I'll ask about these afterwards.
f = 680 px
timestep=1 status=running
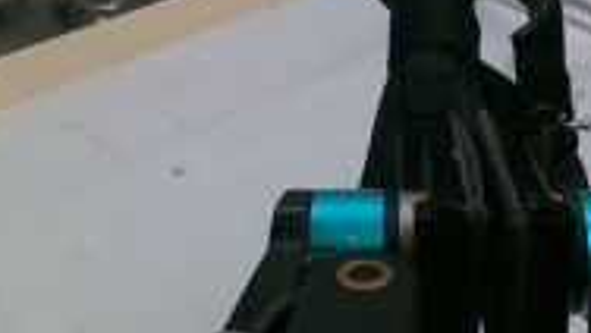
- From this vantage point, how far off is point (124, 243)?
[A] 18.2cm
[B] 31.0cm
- B
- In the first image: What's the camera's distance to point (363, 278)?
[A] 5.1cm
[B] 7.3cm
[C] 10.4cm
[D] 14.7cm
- B
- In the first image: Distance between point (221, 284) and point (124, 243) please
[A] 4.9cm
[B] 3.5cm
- A
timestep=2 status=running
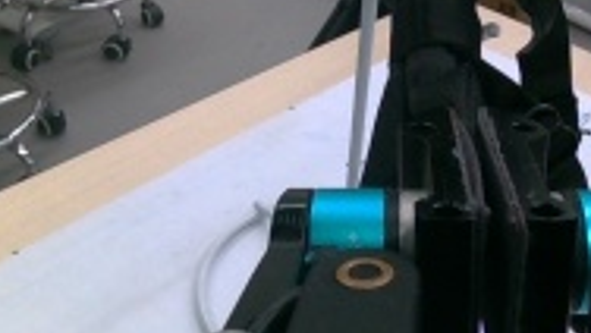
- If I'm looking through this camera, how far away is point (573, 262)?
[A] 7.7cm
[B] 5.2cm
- A
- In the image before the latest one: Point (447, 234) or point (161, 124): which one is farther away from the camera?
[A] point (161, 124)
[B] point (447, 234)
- A
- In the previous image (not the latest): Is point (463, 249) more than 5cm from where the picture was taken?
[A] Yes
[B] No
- A
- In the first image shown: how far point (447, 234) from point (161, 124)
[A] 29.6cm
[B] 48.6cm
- A
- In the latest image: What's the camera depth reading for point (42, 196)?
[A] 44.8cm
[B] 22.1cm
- A
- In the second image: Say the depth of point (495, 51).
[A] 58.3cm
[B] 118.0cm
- A
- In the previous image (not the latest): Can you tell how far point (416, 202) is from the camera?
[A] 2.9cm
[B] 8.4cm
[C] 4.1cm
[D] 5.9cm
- B
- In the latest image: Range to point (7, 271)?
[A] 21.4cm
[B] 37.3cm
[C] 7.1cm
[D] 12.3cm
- B
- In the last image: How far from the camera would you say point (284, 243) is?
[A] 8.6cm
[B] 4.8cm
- A
